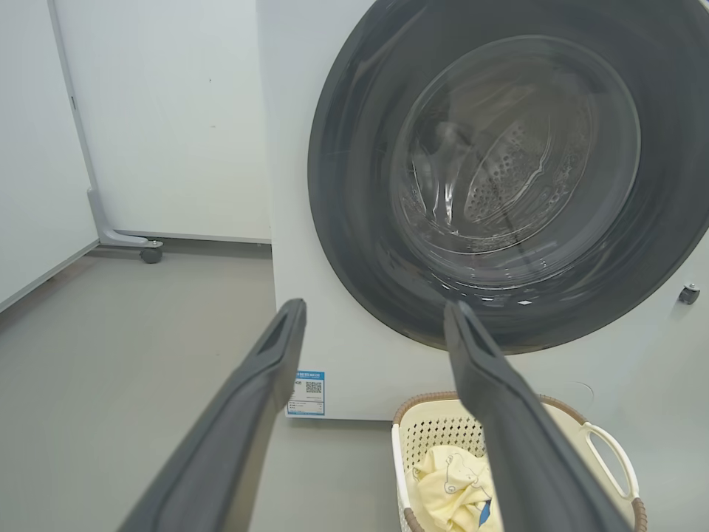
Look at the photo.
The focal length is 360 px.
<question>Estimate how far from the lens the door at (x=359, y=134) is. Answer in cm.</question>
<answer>38.6 cm</answer>
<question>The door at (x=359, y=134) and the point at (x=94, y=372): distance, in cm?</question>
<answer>73.3 cm</answer>
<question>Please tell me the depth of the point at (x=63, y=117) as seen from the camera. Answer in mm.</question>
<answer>956 mm</answer>
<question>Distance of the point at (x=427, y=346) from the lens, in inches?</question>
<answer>19.8 in</answer>
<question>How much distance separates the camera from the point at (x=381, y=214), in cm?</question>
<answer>44.4 cm</answer>
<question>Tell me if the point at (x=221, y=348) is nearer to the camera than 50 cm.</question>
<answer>no</answer>
